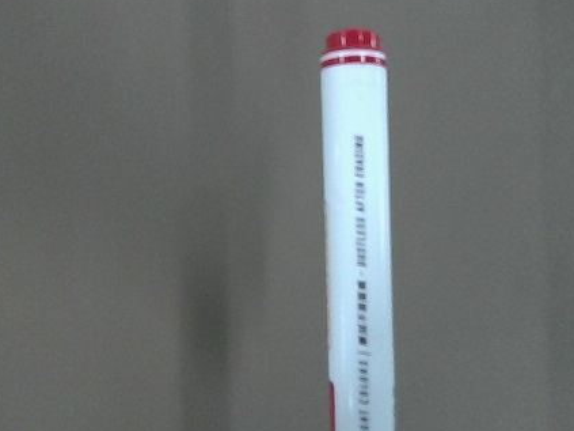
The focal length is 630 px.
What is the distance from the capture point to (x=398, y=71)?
23.8 cm

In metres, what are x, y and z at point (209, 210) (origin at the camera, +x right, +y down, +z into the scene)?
(-0.029, -0.002, 0.237)

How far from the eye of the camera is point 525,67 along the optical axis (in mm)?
238

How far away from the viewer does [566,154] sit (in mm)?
237

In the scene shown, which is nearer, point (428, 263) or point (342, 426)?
point (342, 426)

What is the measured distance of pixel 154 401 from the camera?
0.771 feet

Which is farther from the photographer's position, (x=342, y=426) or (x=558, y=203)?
(x=558, y=203)

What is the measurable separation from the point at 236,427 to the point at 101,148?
11.4cm

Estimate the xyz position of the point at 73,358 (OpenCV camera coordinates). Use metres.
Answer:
(-0.077, 0.051, 0.236)

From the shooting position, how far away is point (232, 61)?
0.239 metres

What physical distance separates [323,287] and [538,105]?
0.356 ft

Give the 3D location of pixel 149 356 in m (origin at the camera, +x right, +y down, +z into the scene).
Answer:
(-0.050, 0.051, 0.236)

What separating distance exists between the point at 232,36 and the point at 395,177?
0.082 meters

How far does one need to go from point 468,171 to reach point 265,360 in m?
0.104

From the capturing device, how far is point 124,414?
23.5 cm

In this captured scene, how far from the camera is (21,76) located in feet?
0.783

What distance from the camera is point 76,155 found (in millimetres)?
238

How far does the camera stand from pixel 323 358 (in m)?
0.235

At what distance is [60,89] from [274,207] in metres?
0.092

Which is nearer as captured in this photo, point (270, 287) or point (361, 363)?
point (361, 363)

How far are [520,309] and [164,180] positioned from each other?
0.142 meters
